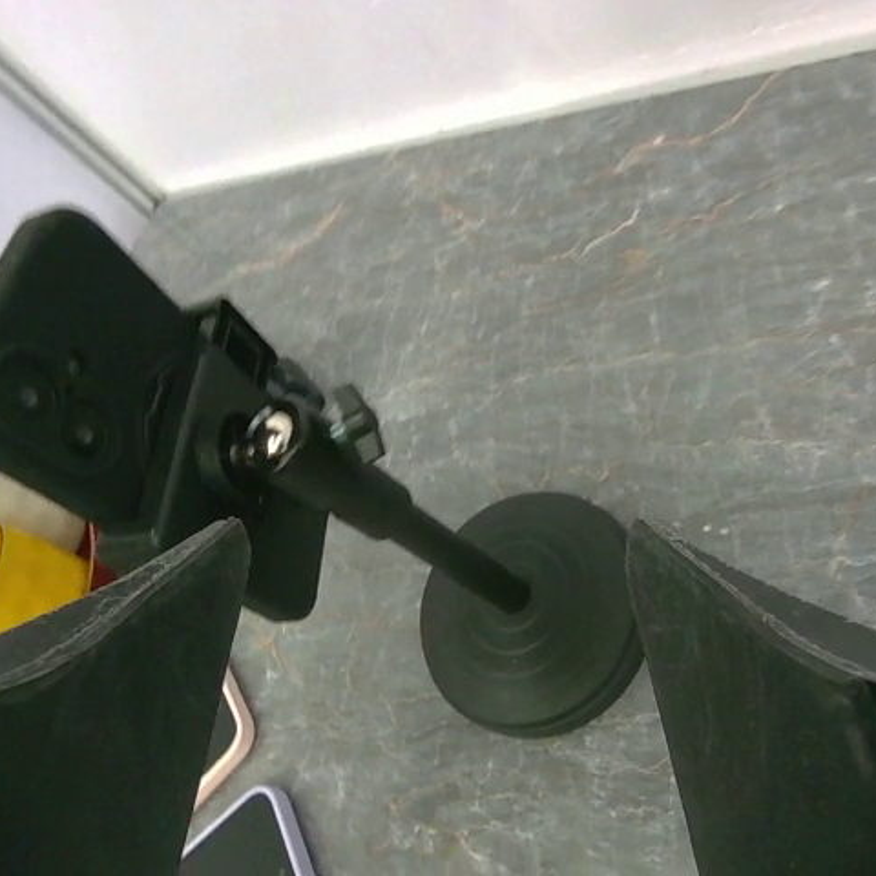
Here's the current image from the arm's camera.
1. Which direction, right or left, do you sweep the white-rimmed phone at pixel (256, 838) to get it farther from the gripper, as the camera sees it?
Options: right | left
left
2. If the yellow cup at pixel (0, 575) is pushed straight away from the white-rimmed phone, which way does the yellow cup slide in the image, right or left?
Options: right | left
left
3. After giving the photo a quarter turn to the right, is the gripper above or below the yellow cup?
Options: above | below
below
